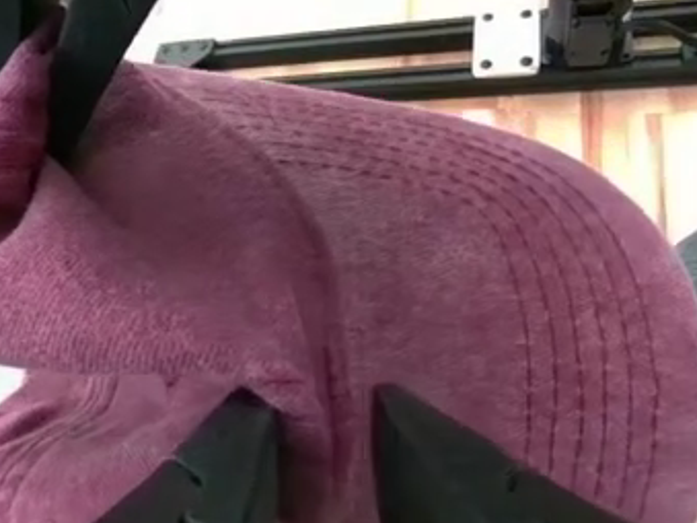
1. How far is the point at (95,419) from the point at (221,235)? In cm, please. No need to be exact. Say it as you would aloud.
Four centimetres.
2. Which of the two, the point at (364,501) or the point at (412,42), is further from the camera?
The point at (412,42).
3. I want the one farther from the camera, the point at (221,235) or the point at (338,79).
The point at (338,79).
4. How far would I have to move to get from the point at (364,501) to the point at (338,79) in a straight line? In cm, please. No need to be exact. Say it as you would aloud.
Fifty-two centimetres.
5. Taking 6 centimetres as the threshold, is the point at (46,91) beyond it from the camera?
Yep.
